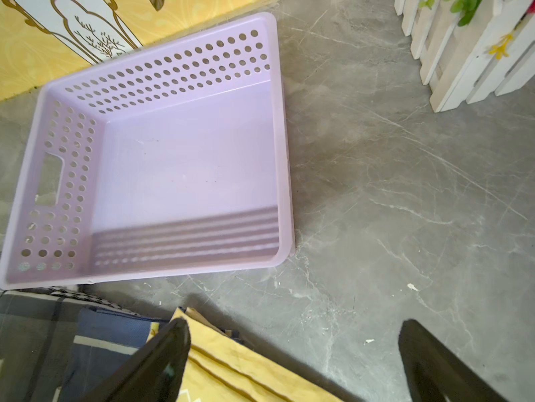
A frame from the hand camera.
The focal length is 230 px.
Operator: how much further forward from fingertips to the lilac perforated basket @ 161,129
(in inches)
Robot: Estimated 11.8 in.
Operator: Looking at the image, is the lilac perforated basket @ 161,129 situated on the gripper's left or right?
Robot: Left, no doubt.
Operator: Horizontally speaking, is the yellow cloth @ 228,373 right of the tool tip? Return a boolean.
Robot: false
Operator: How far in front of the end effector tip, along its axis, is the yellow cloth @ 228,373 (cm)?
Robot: Estimated 7.4 cm.
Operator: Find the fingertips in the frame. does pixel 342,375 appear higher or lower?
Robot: In the frame, pixel 342,375 appears lower than the fingertips.
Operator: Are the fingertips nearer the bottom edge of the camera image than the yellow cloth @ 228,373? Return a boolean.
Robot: False.
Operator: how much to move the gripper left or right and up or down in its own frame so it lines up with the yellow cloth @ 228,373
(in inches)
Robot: It's 2.6 in left and 6.7 in down in the gripper's frame.
